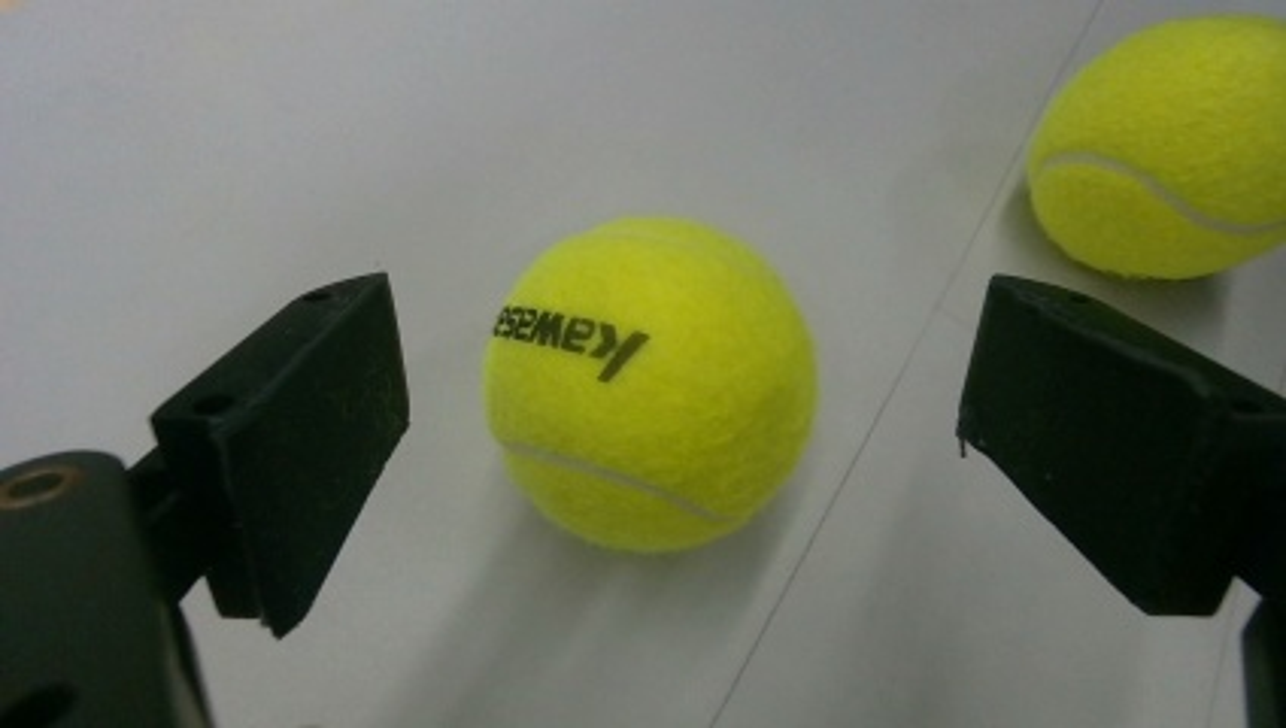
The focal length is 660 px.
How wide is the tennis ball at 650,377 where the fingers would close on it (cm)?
About 5.9 cm

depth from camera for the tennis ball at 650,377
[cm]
About 10.4 cm

